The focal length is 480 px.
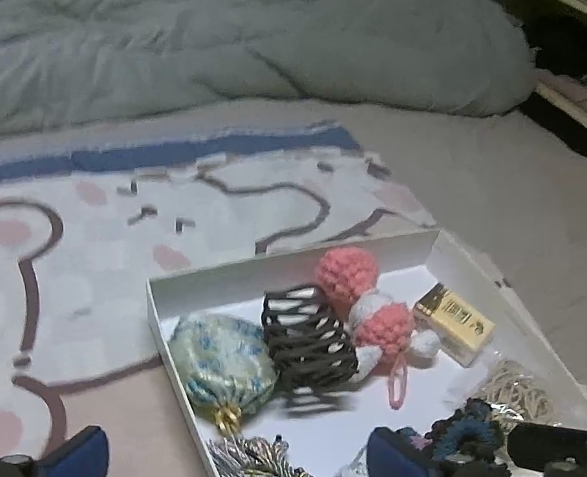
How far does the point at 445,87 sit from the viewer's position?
98.9 cm

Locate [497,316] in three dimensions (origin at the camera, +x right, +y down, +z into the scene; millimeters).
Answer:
(207, 71, 450)

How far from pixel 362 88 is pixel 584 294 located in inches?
21.53

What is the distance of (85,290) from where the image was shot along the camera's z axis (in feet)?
1.274

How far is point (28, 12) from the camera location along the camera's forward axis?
0.714m

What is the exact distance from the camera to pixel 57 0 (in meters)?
0.748

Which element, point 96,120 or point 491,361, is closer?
point 491,361

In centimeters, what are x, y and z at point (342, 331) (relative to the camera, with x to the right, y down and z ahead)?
(3.8, 7.1, 36.7)

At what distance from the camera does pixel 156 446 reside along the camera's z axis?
0.293m

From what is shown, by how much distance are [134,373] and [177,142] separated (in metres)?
0.382

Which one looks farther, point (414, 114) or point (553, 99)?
point (553, 99)

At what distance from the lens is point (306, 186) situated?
60.6 cm

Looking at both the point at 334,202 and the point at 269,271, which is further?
the point at 334,202

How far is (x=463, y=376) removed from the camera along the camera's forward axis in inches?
16.00

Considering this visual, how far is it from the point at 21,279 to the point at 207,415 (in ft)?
0.697

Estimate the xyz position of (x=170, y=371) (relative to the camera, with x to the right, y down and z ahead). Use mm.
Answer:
(-85, 90, 314)

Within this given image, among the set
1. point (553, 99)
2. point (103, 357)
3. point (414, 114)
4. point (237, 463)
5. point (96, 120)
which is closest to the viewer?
point (237, 463)

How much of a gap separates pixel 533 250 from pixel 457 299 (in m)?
0.273

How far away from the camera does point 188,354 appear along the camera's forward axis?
1.051 ft

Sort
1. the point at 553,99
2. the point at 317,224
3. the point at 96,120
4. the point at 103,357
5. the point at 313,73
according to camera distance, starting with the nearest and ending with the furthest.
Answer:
the point at 103,357
the point at 317,224
the point at 96,120
the point at 313,73
the point at 553,99

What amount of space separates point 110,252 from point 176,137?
26.8 centimetres

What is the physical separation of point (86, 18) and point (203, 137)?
1.243ft

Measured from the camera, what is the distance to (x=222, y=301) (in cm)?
40.7
